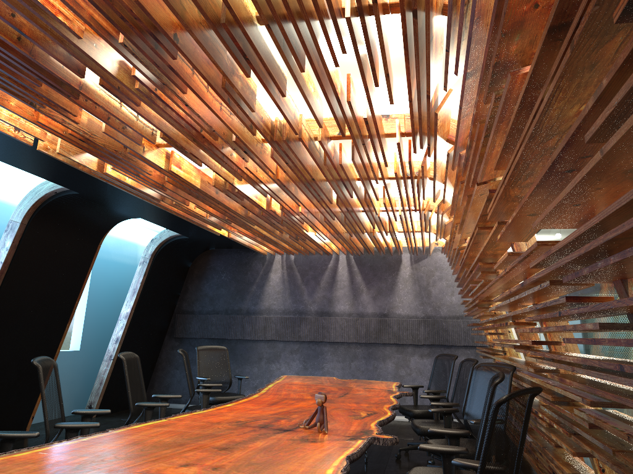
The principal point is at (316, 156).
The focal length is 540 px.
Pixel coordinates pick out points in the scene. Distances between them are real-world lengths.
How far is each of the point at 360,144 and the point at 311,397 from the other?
2.75 metres

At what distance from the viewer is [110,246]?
34.8 feet

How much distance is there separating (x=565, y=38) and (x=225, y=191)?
4.85m

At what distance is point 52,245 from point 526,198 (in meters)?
6.58

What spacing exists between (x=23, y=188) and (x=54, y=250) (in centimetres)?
165

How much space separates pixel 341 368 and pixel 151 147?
679cm

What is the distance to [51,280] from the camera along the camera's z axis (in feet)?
24.2

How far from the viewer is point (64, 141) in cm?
487

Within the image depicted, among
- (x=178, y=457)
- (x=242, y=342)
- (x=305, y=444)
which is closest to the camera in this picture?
(x=178, y=457)

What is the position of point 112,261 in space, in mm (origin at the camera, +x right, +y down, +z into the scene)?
(-4014, 2077, 10651)

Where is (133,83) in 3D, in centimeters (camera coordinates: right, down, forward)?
(-119, -47, 354)

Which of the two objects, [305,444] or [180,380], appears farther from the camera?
[180,380]

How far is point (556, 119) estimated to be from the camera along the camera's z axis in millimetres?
2026

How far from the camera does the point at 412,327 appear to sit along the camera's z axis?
10046mm

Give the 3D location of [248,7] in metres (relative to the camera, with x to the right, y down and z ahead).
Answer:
(-0.36, -0.78, 2.85)

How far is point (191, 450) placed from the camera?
2.98 meters

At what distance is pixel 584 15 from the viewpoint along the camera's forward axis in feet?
4.63

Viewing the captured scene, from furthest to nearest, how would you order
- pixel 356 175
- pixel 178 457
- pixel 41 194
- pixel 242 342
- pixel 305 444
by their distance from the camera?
pixel 242 342 > pixel 41 194 > pixel 356 175 > pixel 305 444 > pixel 178 457

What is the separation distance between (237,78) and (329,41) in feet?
2.71

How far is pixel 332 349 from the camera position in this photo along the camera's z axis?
10.2 m

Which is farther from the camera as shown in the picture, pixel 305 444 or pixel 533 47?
pixel 305 444

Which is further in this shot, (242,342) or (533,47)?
(242,342)

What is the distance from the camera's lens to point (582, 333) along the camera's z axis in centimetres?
615
